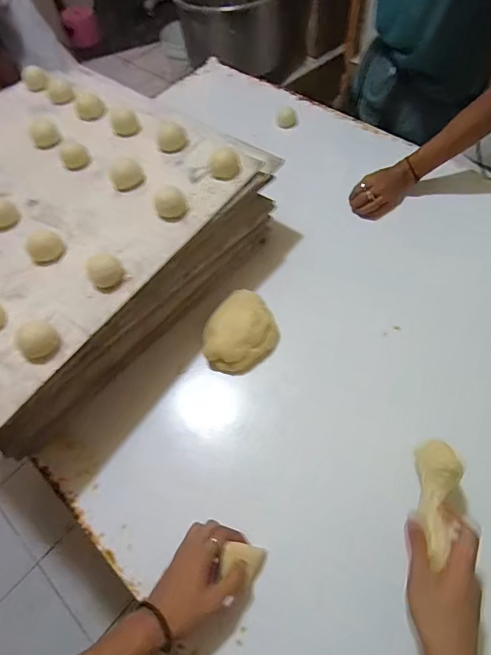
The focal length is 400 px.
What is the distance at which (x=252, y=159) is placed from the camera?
0.678m

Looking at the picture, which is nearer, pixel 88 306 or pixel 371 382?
pixel 88 306

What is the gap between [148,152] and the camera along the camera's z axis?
0.692m

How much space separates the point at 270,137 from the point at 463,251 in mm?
513

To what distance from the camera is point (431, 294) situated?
760 millimetres

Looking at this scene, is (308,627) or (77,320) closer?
(77,320)

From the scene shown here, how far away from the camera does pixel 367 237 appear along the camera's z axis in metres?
0.811

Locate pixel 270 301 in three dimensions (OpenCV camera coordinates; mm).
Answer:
(51, -52, 797)

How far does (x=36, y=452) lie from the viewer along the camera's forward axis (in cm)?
59.5

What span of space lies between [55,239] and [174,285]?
7.23 inches

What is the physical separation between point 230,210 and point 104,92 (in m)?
0.410

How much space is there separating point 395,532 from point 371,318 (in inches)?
15.34

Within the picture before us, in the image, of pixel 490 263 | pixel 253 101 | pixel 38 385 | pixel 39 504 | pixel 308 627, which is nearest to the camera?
pixel 38 385

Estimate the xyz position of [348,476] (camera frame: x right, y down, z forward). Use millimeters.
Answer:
(200, 288, 770)

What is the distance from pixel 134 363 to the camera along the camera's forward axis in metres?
0.702

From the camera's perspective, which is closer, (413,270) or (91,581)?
(91,581)

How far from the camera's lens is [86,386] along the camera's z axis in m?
0.628

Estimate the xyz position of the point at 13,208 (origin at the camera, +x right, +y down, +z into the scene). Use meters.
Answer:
(-0.370, -0.190, 0.637)

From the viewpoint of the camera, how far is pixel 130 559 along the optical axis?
2.257ft

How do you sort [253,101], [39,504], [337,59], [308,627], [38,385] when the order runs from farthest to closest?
[337,59]
[253,101]
[308,627]
[39,504]
[38,385]

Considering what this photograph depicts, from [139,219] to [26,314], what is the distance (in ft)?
0.720

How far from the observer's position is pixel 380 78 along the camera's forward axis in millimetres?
953

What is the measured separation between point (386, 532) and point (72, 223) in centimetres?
75.5
